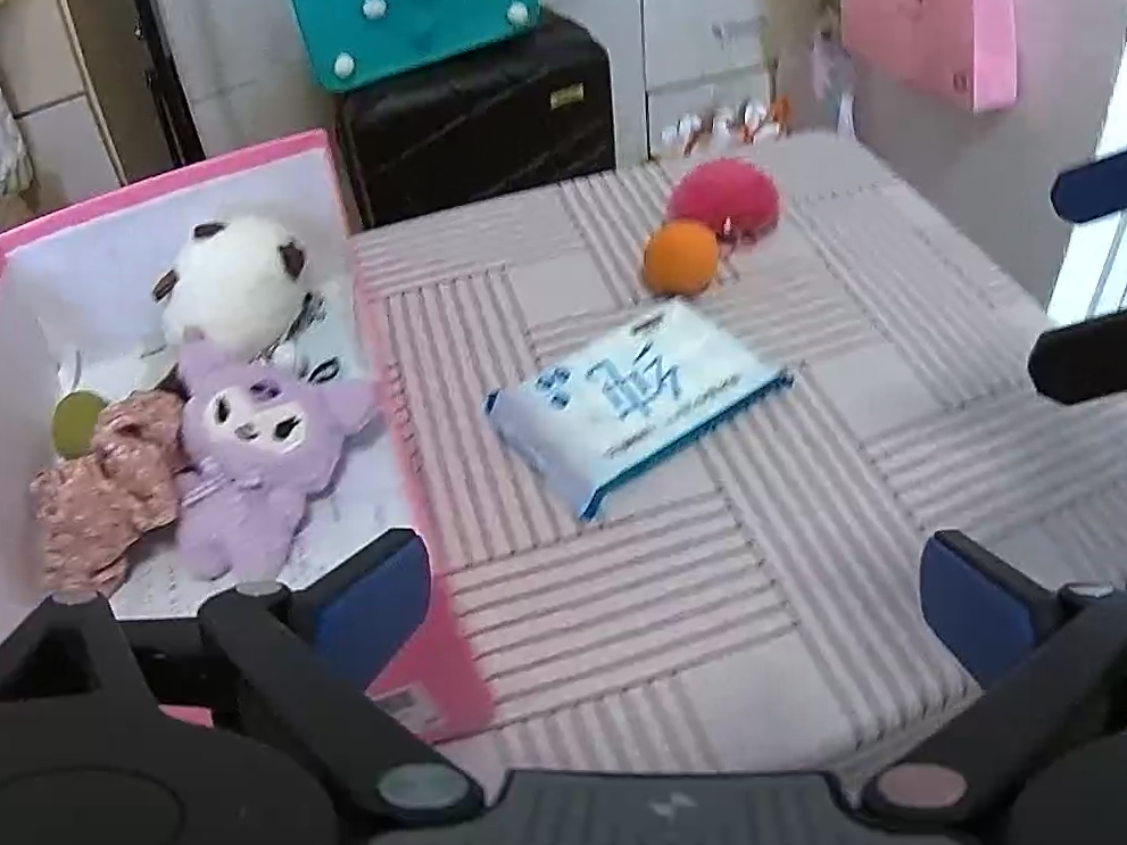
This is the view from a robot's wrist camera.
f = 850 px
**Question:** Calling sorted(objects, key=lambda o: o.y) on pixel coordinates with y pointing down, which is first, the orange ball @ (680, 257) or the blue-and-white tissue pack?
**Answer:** the orange ball

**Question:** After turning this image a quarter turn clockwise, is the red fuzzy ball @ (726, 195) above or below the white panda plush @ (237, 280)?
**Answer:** below

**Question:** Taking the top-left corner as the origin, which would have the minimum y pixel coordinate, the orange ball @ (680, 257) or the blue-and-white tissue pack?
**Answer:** the orange ball

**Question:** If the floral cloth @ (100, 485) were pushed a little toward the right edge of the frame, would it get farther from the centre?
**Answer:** no

